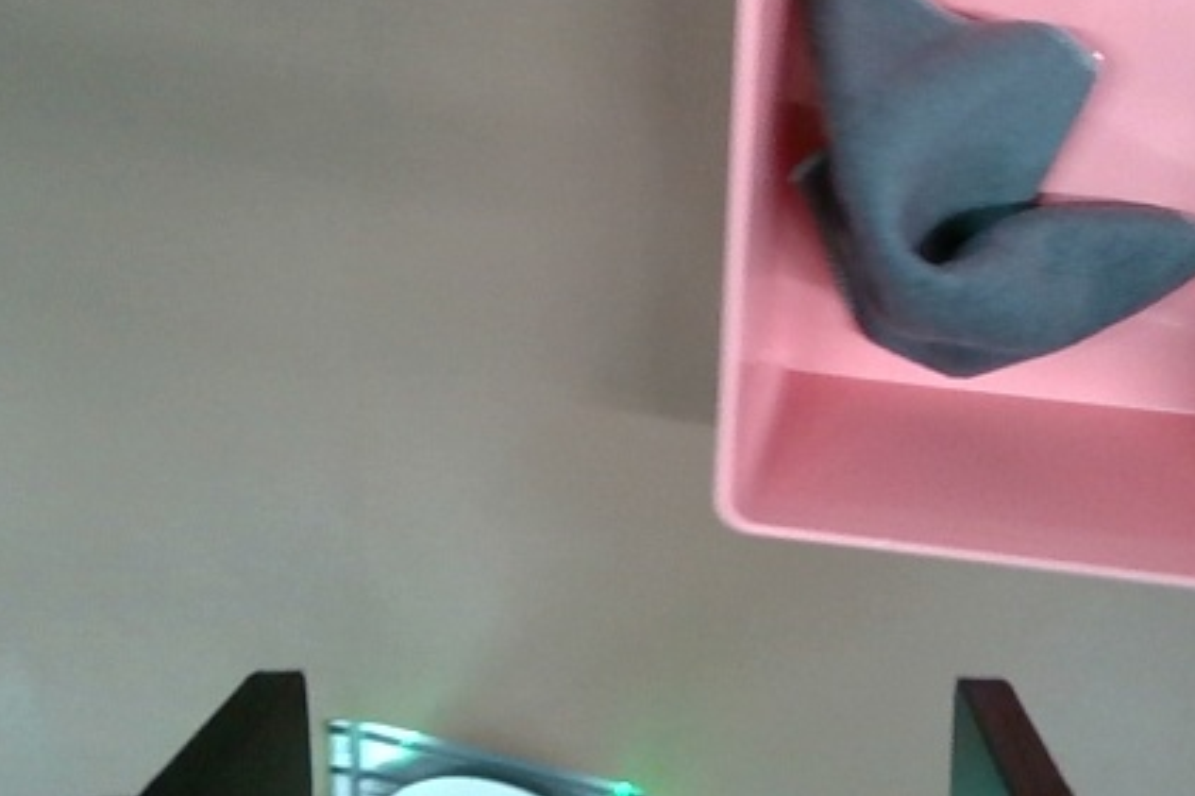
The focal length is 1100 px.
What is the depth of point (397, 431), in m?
0.541
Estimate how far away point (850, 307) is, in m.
0.461
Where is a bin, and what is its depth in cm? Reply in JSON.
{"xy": [1049, 542], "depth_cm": 40.5}
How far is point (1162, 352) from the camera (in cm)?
46.1
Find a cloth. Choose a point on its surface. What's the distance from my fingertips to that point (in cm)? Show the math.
Where the fingertips would meet: pixel (642, 703), depth ~ 16.4 cm
Cloth: pixel (964, 199), depth ~ 39.9 cm
Ahead = object depth - fingertip depth = 39.9 - 16.4 = 23.5 cm
Right of the fingertips ~ 10.2 cm
Down from the fingertips ~ -9.8 cm
Total distance = sqrt(ahead**2 + right**2 + down**2) = sqrt(23.5**2 + 10.2**2 + (-9.8)**2) = 27.4 cm
